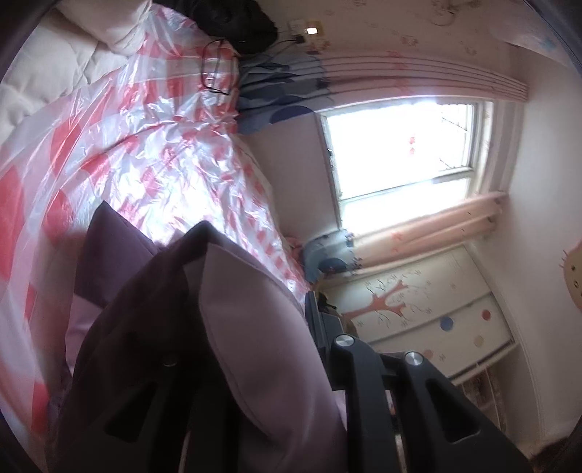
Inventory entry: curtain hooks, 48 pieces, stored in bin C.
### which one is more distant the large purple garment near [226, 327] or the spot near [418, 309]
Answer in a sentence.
My answer is the spot near [418, 309].

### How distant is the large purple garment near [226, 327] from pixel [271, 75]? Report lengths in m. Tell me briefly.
Looks like 0.977 m.

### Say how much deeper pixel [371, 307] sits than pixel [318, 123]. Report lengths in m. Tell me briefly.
0.840 m.

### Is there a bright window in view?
Yes, a bright window is in view.

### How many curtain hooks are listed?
The inventory lists 48 pieces.

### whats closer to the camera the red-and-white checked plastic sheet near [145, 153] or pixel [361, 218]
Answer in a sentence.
The nearer one is the red-and-white checked plastic sheet near [145, 153].

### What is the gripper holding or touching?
A purple cloth item

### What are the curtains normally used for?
Covering a window

